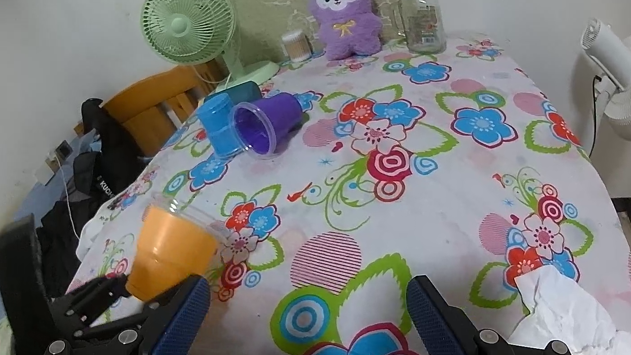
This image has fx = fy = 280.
the orange cup near (175, 244) camera depth ... 19.0 centimetres
the purple cup near (265, 122) span across ... 9.1 centimetres
the green fan near (188, 14) distance from the orange cup near (175, 244) ... 48.1 centimetres
the green fan distance from viewpoint ... 41.5 centimetres
